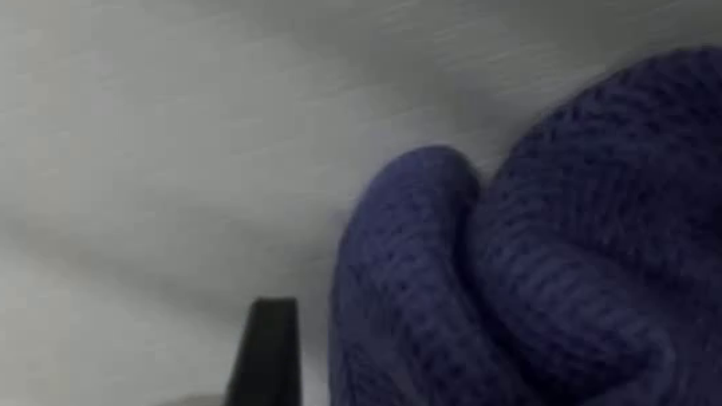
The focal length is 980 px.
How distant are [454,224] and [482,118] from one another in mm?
28

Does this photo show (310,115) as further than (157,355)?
No

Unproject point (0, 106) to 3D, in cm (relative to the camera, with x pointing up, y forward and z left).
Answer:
(2.1, 21.3, 7.8)

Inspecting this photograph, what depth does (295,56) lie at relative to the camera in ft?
0.661

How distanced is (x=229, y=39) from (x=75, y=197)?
5.7cm

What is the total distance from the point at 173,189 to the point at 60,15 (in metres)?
0.046

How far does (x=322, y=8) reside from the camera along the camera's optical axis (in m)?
0.195

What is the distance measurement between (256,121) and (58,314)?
80mm

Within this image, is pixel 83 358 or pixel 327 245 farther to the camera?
pixel 83 358

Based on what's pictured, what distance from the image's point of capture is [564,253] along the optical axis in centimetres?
17.8

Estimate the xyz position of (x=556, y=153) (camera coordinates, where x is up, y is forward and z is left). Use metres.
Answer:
(0.010, 0.198, -0.040)

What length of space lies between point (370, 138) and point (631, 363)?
0.076 m

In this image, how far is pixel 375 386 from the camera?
19.9 cm

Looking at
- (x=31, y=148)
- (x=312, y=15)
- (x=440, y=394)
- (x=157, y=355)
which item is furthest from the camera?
(x=157, y=355)

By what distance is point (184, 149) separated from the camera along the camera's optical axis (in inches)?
8.54

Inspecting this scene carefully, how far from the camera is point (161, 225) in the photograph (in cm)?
23.0

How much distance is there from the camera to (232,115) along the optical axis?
0.692 ft

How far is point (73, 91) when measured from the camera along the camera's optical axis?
21.0cm

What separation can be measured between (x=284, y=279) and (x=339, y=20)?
70 millimetres

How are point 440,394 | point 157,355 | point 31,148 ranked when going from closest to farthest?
point 440,394, point 31,148, point 157,355

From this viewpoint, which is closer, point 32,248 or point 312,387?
point 32,248

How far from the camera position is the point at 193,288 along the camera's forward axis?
0.791 ft

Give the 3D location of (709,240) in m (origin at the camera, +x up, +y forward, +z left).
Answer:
(-0.007, 0.192, -0.069)
